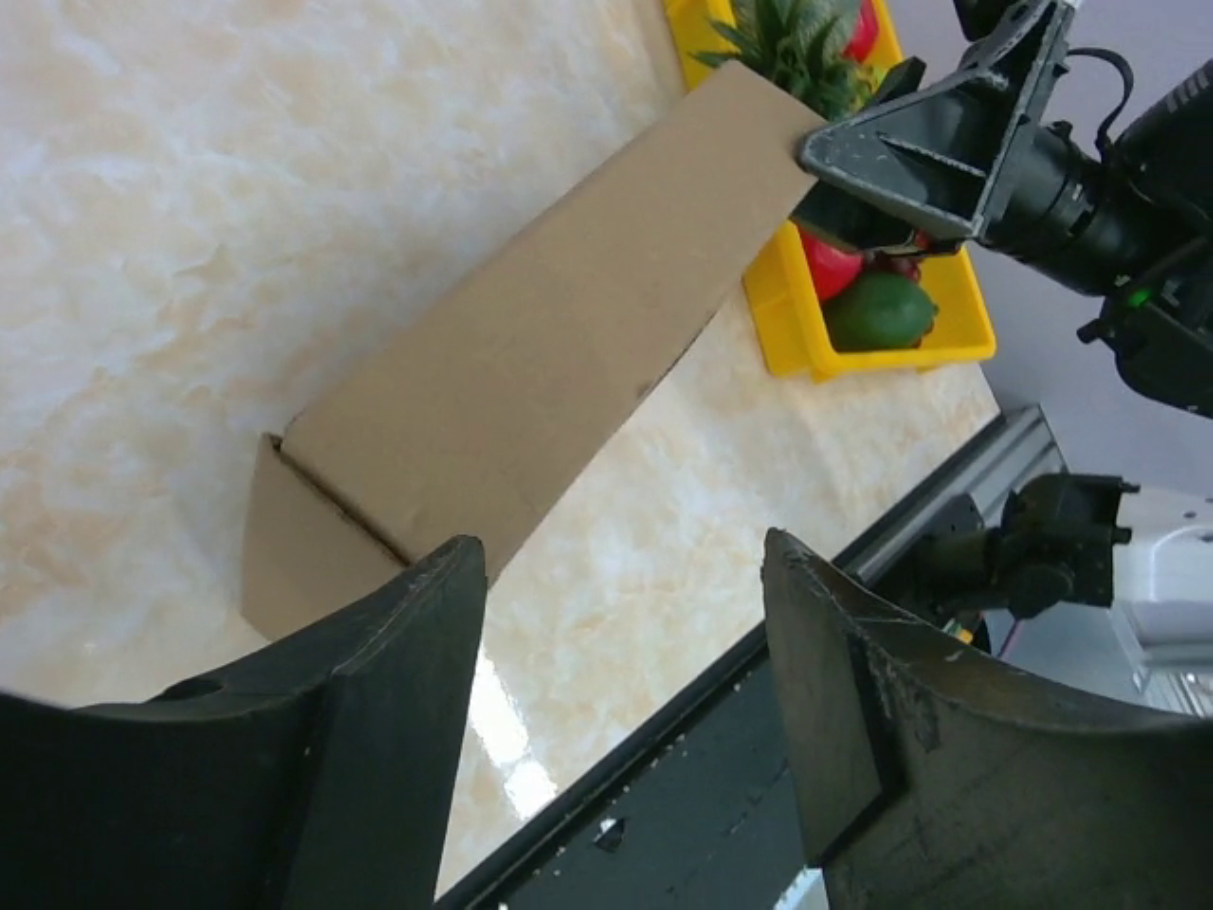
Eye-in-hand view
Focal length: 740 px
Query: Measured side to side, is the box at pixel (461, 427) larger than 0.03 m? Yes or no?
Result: Yes.
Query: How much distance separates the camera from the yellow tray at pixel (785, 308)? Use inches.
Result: Roughly 20.5 in.
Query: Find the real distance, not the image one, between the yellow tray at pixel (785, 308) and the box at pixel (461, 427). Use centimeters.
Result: The distance is about 37.2 cm.
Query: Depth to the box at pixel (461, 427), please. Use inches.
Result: Somewhere near 7.8 in.
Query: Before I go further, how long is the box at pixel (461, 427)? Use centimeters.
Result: That's around 28.4 cm.
